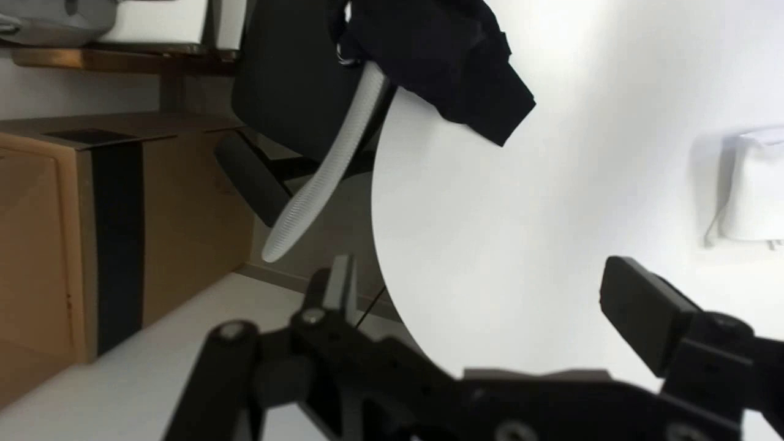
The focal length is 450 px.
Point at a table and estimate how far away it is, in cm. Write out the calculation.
Pixel: (477, 214)
Endpoints: (372, 194), (713, 194)
Apparent size = 713 - 372 = 341 px
Actual size: about 54.7 cm
Depth = focal length * actual size / apparent size = 450 * 54.7 / 341 = 72.2 cm
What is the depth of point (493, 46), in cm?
67.9
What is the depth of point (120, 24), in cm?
104.8
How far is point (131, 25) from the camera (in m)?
1.04
